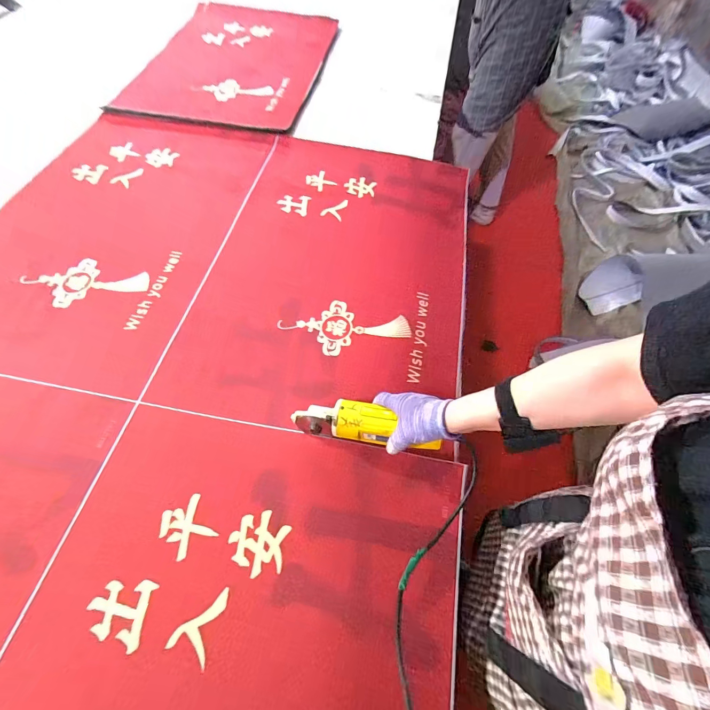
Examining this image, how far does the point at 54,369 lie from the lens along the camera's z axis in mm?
639

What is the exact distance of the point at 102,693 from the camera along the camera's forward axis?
1.390 ft

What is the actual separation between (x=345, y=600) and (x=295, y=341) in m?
0.447

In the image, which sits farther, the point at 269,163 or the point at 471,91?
the point at 471,91

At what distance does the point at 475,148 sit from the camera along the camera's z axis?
1.408m

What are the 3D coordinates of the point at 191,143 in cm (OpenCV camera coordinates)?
(-46.7, -60.5, 96.8)

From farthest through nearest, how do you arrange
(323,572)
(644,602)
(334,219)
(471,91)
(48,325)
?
(471,91), (334,219), (48,325), (323,572), (644,602)

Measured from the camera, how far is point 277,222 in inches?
34.89

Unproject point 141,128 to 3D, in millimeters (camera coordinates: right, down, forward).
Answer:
(-622, -657, 984)

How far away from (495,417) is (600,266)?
167.2 cm

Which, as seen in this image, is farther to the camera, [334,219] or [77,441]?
[334,219]

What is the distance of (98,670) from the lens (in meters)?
0.434

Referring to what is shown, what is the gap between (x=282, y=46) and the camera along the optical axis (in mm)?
1260

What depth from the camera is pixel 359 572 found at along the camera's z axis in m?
0.504

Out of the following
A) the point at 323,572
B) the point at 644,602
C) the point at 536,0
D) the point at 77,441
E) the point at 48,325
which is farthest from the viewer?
the point at 536,0

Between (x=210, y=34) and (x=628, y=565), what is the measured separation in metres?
1.800

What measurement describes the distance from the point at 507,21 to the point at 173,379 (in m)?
1.469

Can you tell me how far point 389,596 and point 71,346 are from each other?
0.733 m

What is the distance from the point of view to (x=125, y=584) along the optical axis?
1.586ft

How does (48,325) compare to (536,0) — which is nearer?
(48,325)

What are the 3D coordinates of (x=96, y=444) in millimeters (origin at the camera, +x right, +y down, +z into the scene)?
(-446, 155, 584)

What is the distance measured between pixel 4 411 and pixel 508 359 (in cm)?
154.8

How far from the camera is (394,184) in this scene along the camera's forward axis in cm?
96.7
